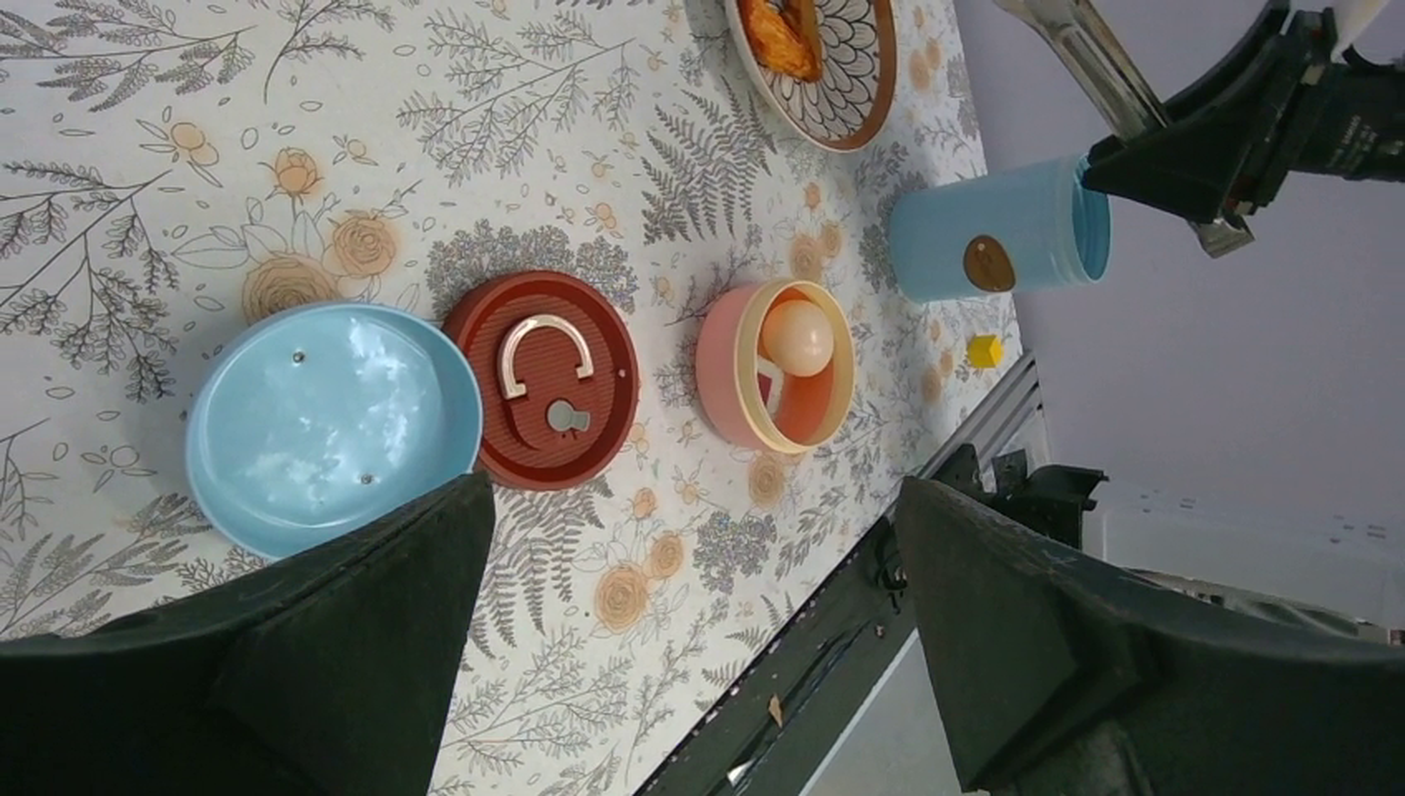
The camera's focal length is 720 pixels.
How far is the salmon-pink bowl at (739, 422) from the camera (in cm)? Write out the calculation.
Actual size ≈ 10.8 cm
Edges: (775, 281), (775, 451)
Size in pixels = 451 - 281 = 170 px
Distance from the camera = focal length * actual size / size in pixels = 720 * 10.8 / 170 = 45.7 cm
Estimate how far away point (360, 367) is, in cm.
30.0
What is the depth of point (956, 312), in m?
0.739
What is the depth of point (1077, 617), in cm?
7.9
